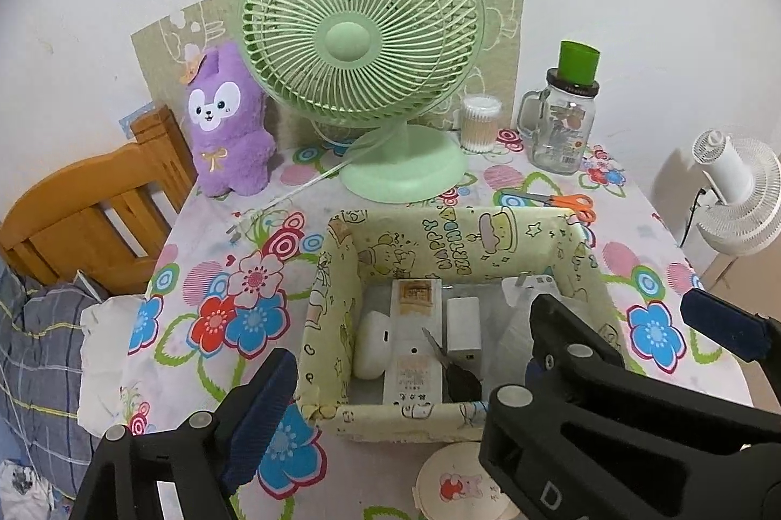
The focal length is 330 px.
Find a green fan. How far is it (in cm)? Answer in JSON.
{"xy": [362, 43], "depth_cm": 21.4}
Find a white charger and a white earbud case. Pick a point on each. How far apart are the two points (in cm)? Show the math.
White charger: pixel (462, 325), depth ≈ 24.8 cm
White earbud case: pixel (372, 349), depth ≈ 23.7 cm
Offset across the image ≈ 6.9 cm
Depth offset = 24.8 − 23.7 = 1.1 cm
Distance = √(offset across the image² + depth offset²) = √(6.9² + 1.1²) = 7.0 cm
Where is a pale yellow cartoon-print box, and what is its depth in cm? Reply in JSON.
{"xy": [459, 242], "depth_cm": 27.0}
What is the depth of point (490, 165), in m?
0.45
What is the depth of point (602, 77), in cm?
45.1
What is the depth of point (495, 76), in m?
0.45
